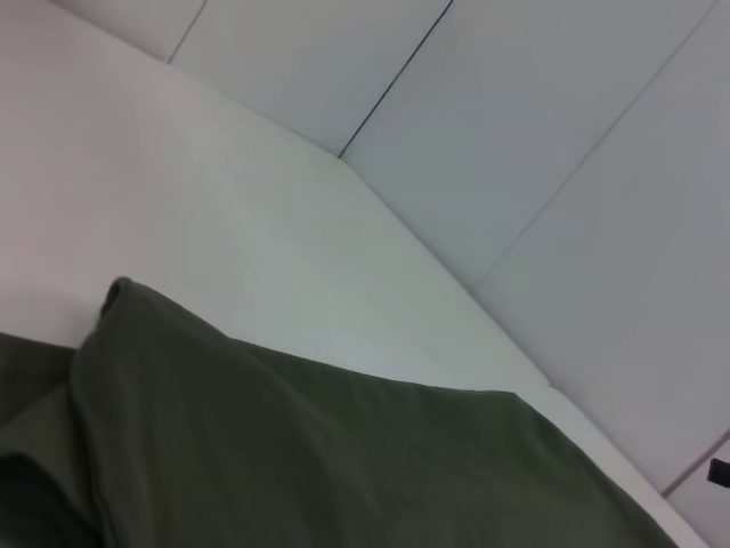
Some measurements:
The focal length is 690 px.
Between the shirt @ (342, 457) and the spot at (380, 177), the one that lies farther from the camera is the spot at (380, 177).
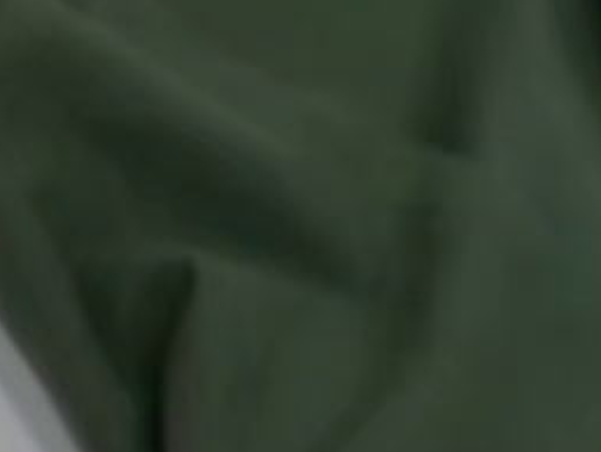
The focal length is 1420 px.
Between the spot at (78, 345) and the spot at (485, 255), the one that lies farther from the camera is the spot at (485, 255).
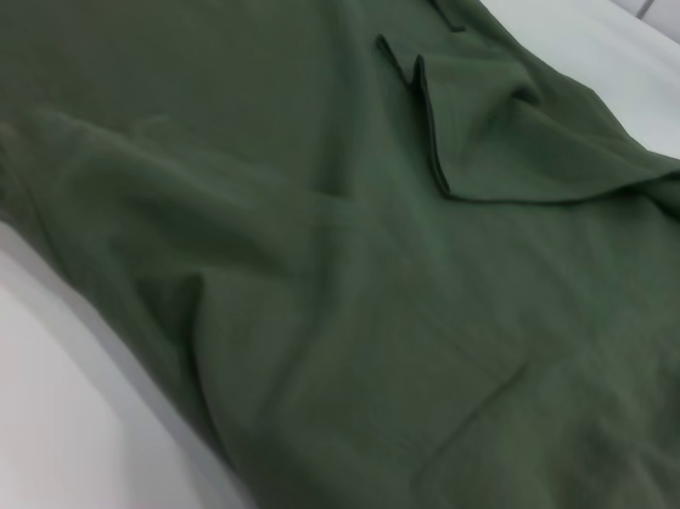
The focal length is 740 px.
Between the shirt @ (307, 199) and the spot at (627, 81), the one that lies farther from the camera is the spot at (627, 81).
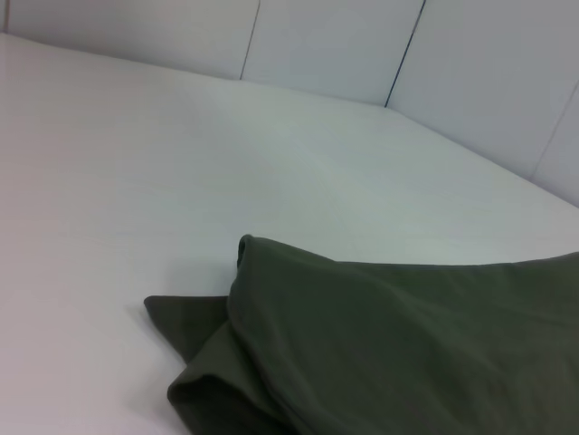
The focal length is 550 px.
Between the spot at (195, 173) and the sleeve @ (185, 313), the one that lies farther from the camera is the spot at (195, 173).
